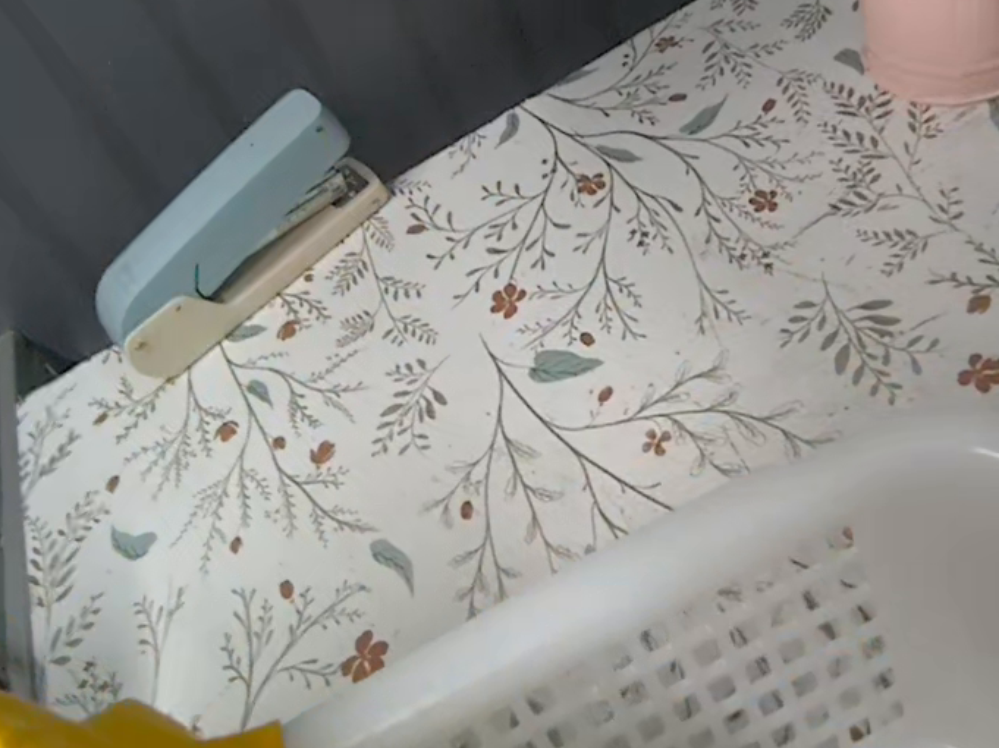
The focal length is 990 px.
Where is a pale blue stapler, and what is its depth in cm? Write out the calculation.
Pixel: (282, 195)
Edges: (116, 344), (347, 138)
Span in pixels = √((347 - 116)² + (344 - 138)²) = 310 px
Physical span ≈ 14.2 cm
Depth = focal length × physical span / span in pixels = 990 × 14.2 / 310 = 45.3 cm
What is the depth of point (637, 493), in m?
0.37
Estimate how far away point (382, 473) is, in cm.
41.3
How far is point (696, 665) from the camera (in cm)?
24.6
